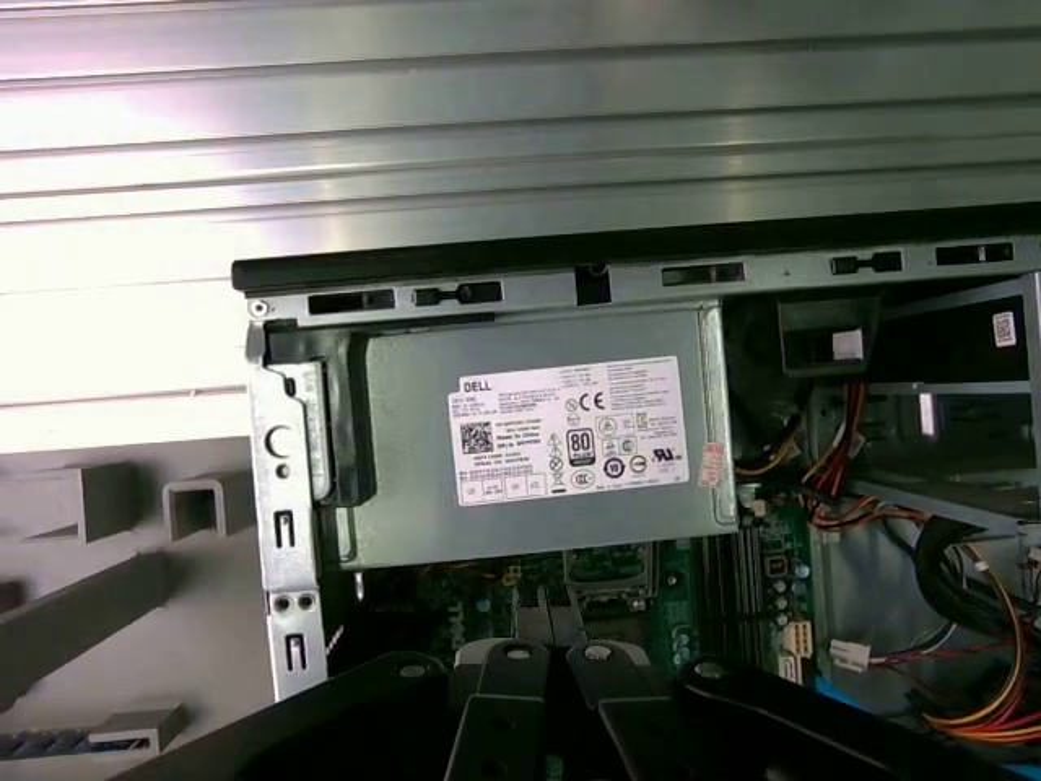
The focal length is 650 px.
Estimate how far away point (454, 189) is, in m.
0.369
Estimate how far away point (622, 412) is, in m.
0.215
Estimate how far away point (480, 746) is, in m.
0.083
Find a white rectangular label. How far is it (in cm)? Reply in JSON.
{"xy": [594, 427], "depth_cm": 21.5}
